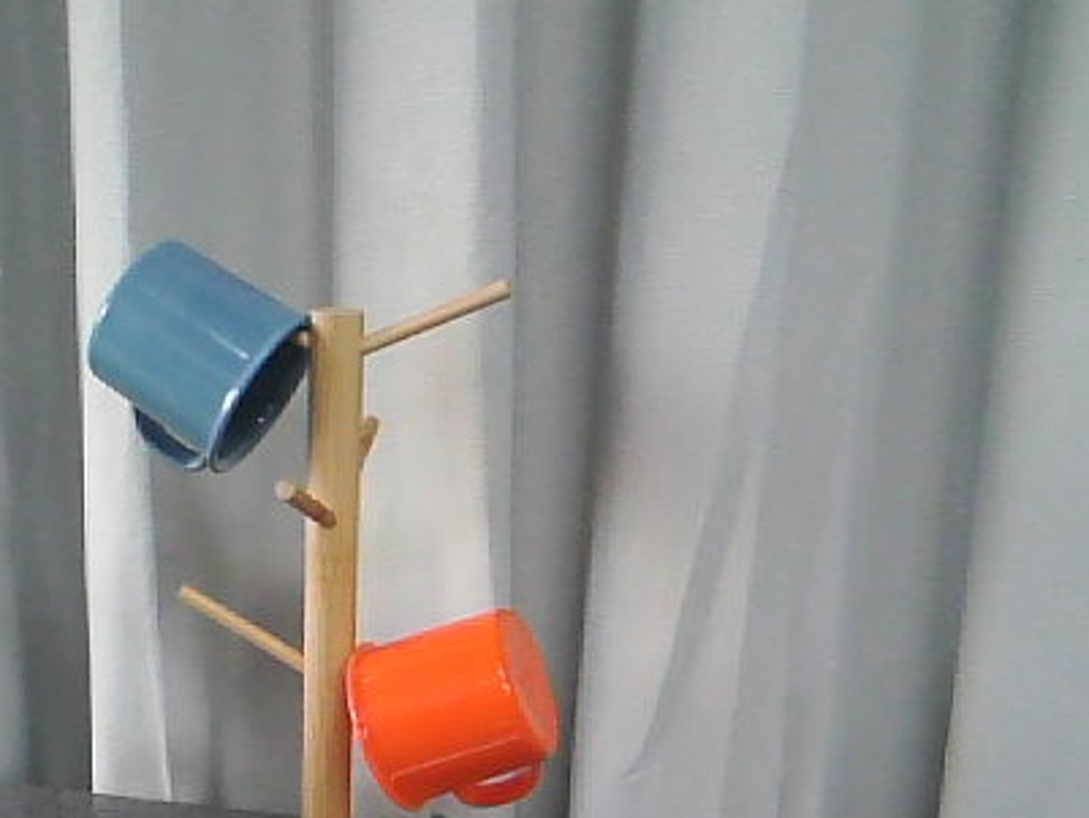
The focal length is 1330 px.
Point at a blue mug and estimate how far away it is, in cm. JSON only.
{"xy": [202, 351], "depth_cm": 51.9}
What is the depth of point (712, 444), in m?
0.624
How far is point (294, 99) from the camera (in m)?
0.654
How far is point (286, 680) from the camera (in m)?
0.748
